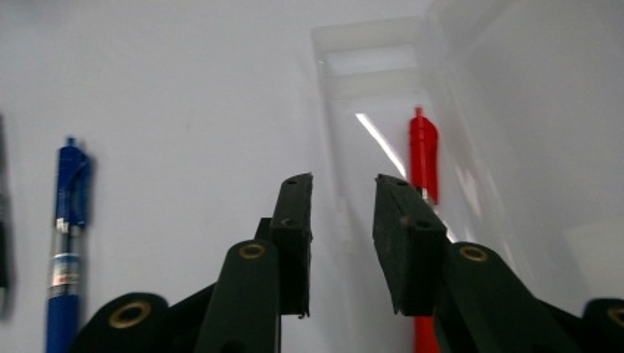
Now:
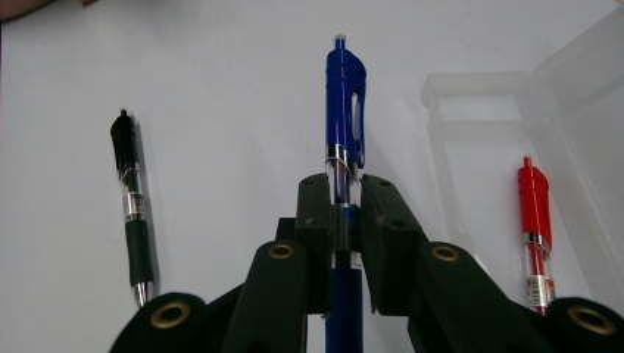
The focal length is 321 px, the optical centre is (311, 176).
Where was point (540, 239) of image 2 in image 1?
[425, 193]
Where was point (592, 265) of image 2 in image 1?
[480, 212]
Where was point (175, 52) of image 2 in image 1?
[49, 32]
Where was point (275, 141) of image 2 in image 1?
[155, 119]
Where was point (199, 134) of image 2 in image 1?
[72, 120]
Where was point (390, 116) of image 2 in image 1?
[280, 79]
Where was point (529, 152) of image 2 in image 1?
[423, 102]
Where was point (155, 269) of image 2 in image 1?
[15, 272]
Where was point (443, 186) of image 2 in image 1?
[331, 146]
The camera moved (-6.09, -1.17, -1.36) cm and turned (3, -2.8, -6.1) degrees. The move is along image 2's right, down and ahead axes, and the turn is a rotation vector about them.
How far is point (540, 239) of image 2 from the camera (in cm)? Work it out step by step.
Match in image 1: (425, 193)
Lens distortion: small
Corrected for the turn = (425, 193) rotated by (-3, 2.8, 6.1) degrees = (440, 224)
Shift in x = 440 - 540 = -100 px
Pixels from centre = 440 - 311 = 129 px
Depth = (focal length * move right - pixels from centre * move ahead) / shift = (321 * (-6.09) - 129 * (-1.36)) / (-100) = (-1954.89 - (-175.44)) / (-100) = -1779.45 / (-100) = 17.8 cm
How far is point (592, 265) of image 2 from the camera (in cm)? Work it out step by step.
Match in image 1: (480, 212)
Lens distortion: small
Corrected for the turn = (480, 212) rotated by (-3, 2.8, 6.1) degrees = (496, 250)
Shift in x = 496 - 592 = -96 px
Pixels from centre = 496 - 311 = 185 px
Depth = (focal length * move right - pixels from centre * move ahead) / shift = (321 * (-6.09) - 185 * (-1.36)) / (-96) = (-1954.89 - (-251.6)) / (-96) = -1703.29 / (-96) = 17.7 cm
